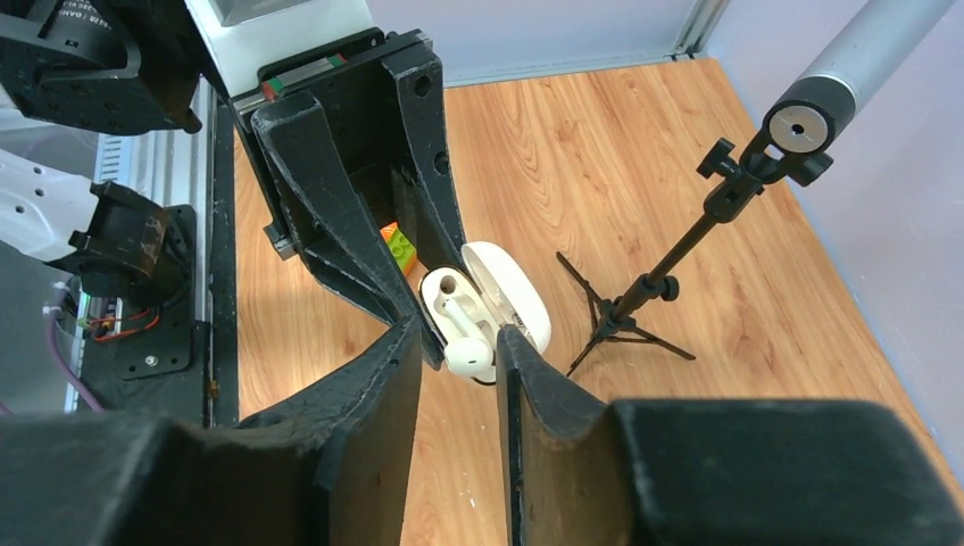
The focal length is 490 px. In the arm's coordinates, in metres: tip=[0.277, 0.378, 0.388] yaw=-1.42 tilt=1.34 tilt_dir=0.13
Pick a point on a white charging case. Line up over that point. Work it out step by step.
White charging case: pixel (497, 296)
Where the gripper would land: (452, 367)
Offset right in the image ≈ 0.016 m
Offset up in the image ≈ 0.025 m
Image right, in the arm's axes = (cos(yaw), sin(yaw)) = (cos(-1.42), sin(-1.42)) = (0.150, -0.989)
Image up, in the arm's axes = (-sin(yaw), cos(yaw)) = (0.989, 0.150)
Move = offset right · image right + offset up · image up = 0.016 · (0.150, -0.989) + 0.025 · (0.989, 0.150) = (0.027, -0.012) m
Target = tip + move = (0.277, 0.378) + (0.027, -0.012) = (0.304, 0.366) m
Distance to move = √(0.027² + (-0.012)²) = 0.030 m
Lined up to begin with (within 0.02 m)? 0.030 ≥ 0.02, so no
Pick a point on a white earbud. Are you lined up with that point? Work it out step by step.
White earbud: pixel (470, 355)
Where the gripper would land: (452, 367)
Offset right in the image ≈ 0.006 m
Offset up in the image ≈ 0.003 m
Image right, in the arm's axes = (cos(yaw), sin(yaw)) = (cos(-1.42), sin(-1.42)) = (0.150, -0.989)
Image up, in the arm's axes = (-sin(yaw), cos(yaw)) = (0.989, 0.150)
Move = offset right · image right + offset up · image up = 0.006 · (0.150, -0.989) + 0.003 · (0.989, 0.150) = (0.004, -0.005) m
Target = tip + move = (0.277, 0.378) + (0.004, -0.005) = (0.281, 0.373) m
Distance to move = √(0.004² + (-0.005)²) = 0.006 m
Lined up (within 0.02 m)? 0.006 < 0.02, so yes
